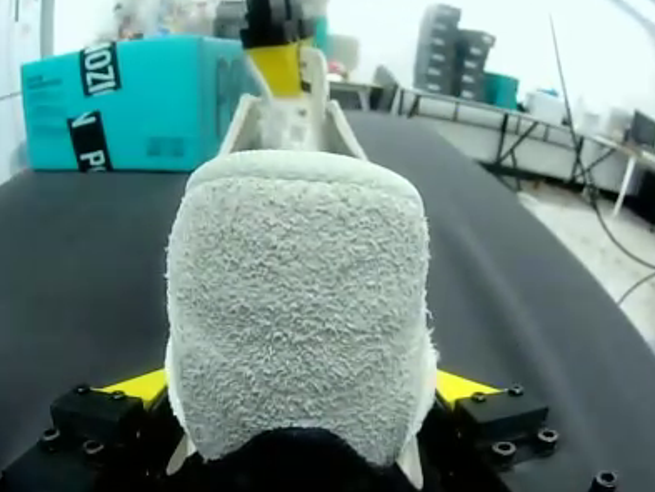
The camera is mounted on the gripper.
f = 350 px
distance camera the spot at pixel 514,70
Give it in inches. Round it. 104
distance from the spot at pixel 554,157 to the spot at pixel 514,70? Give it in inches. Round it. 44
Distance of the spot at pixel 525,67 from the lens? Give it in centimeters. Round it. 262
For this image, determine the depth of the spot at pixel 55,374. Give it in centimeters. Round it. 13
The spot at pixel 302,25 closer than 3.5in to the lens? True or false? False.
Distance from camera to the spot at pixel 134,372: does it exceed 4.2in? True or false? True.
